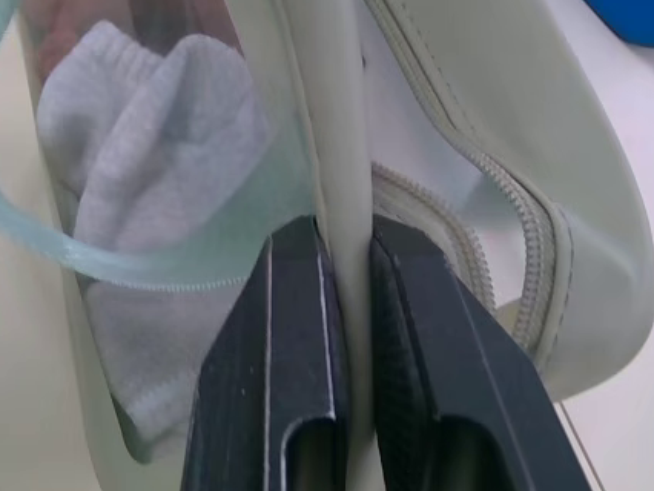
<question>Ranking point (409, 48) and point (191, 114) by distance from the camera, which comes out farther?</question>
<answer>point (191, 114)</answer>
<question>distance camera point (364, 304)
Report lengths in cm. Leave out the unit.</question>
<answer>7.9</answer>
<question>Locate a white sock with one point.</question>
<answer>(154, 103)</answer>
